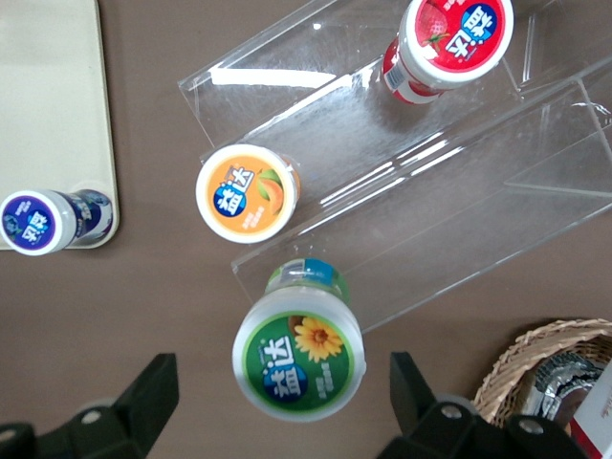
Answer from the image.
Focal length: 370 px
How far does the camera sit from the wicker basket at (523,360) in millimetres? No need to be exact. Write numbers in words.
Three hundred thirty-two millimetres.
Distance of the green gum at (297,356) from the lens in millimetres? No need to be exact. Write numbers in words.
One hundred forty-six millimetres.
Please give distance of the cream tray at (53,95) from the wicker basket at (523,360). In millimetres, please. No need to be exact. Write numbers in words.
Five hundred eighteen millimetres.
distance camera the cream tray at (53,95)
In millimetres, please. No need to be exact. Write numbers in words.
Three hundred sixty-four millimetres.
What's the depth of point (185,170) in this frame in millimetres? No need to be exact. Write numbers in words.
Three hundred seventy-two millimetres.
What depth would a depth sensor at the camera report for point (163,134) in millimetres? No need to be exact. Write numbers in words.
Three hundred sixty-seven millimetres.
